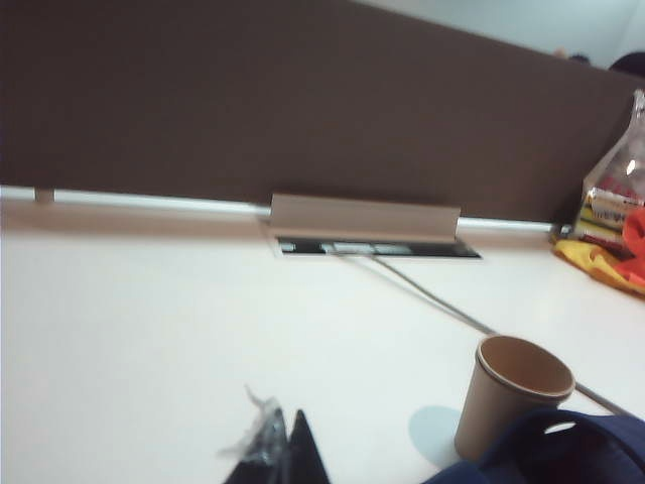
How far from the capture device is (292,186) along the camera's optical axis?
2.499 ft

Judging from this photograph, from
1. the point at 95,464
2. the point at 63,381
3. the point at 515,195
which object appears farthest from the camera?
the point at 515,195

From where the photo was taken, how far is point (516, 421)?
335 millimetres

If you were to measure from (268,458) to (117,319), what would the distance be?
431mm

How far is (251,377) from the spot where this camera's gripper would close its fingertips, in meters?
0.352

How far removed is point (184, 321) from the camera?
0.482 metres

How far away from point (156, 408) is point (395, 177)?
57.0cm

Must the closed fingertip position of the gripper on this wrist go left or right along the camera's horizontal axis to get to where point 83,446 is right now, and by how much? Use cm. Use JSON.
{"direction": "left", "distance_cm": 16.9}

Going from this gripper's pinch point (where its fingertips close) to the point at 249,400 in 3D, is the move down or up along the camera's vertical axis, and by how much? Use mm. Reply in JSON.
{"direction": "down", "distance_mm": 100}

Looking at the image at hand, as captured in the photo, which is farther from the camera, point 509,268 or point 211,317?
point 509,268

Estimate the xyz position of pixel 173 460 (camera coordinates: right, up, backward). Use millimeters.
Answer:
(-115, -159, -336)

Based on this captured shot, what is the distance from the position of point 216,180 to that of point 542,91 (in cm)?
59.2

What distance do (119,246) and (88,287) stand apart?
0.334 ft

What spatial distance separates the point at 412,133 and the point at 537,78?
0.244 metres

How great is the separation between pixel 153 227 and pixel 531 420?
1.760 ft

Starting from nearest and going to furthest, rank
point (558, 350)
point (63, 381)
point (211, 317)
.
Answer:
point (63, 381) → point (211, 317) → point (558, 350)

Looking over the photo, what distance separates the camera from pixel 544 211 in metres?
0.982

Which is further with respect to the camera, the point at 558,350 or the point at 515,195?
the point at 515,195

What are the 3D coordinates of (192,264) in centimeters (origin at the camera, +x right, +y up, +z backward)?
(-17.7, -2.7, -58.7)

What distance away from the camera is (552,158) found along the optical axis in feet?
2.989

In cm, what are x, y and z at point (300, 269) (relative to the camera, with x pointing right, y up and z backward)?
(-4.2, -3.7, -63.8)

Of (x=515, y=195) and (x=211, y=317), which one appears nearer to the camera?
(x=211, y=317)

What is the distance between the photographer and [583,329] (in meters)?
0.659

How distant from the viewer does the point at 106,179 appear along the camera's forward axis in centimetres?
66.3

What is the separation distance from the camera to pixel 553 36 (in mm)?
3144

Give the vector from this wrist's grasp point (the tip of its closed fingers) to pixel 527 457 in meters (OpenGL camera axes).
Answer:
(0.155, -0.121, -0.246)

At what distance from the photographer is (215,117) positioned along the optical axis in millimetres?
664
